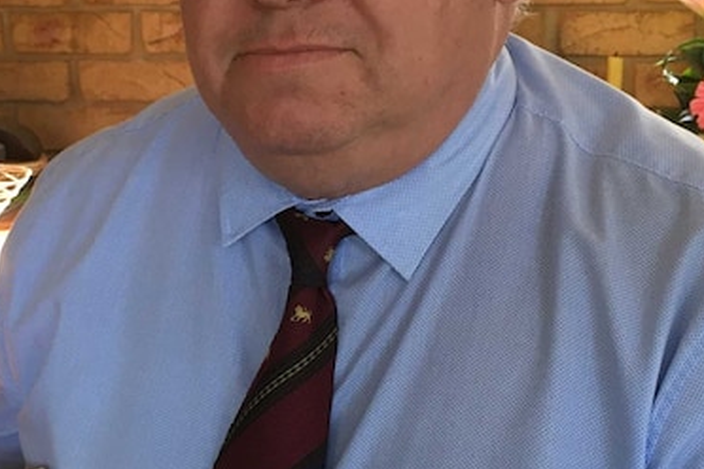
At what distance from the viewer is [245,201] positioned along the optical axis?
1.00 metres

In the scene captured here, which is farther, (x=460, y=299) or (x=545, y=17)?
(x=545, y=17)

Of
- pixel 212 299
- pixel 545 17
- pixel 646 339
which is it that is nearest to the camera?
pixel 646 339

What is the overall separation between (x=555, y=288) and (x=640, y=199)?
91 mm

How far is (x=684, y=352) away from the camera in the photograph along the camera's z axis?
814 millimetres

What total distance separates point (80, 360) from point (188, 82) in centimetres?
119

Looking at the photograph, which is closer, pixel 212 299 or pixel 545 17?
pixel 212 299

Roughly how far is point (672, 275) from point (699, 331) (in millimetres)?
47

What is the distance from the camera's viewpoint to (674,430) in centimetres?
81

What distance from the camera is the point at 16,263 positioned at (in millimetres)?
1094

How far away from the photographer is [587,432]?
32.8 inches

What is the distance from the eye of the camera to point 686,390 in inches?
31.8

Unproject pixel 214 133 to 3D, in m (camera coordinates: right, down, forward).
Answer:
(-0.12, -0.09, 1.08)

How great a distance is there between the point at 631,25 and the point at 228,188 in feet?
3.91

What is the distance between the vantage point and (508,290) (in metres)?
0.90

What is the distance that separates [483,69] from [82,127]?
4.41 ft

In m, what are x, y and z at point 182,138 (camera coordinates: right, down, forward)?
(-0.15, -0.08, 1.09)

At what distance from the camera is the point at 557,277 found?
0.88m

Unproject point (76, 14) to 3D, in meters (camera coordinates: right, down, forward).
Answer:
(-0.47, -0.37, 2.13)

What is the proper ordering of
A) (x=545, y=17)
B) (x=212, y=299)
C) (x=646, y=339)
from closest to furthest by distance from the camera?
(x=646, y=339) < (x=212, y=299) < (x=545, y=17)

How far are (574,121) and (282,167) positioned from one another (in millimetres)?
230

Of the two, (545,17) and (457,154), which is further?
(545,17)

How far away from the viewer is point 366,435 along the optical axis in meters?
0.88
